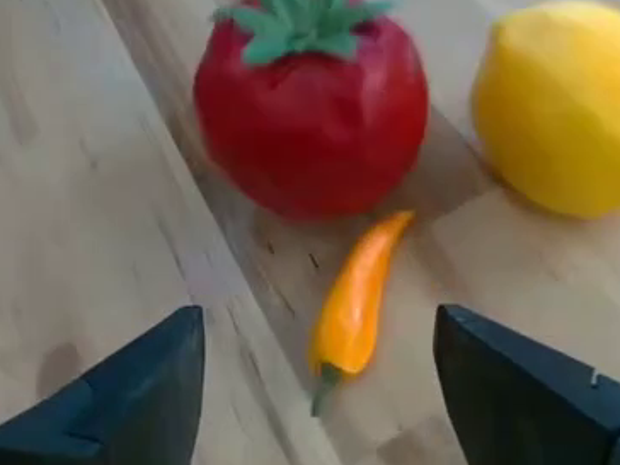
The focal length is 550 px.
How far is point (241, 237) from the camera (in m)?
0.18
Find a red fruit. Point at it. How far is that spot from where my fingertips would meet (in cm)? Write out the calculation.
Where the fingertips would meet: at (331, 329), depth ~ 10.9 cm
Red fruit: at (310, 96), depth ~ 12.9 cm
Ahead = object depth - fingertip depth = 12.9 - 10.9 = 2.0 cm
Right of the fingertips ~ -0.3 cm
Down from the fingertips ~ -5.1 cm
Total distance = sqrt(ahead**2 + right**2 + down**2) = sqrt(2.0**2 + (-0.3)**2 + (-5.1)**2) = 5.5 cm
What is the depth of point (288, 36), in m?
0.13
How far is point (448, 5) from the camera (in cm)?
21.9
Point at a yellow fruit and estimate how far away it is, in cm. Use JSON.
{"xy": [585, 103], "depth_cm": 13.5}
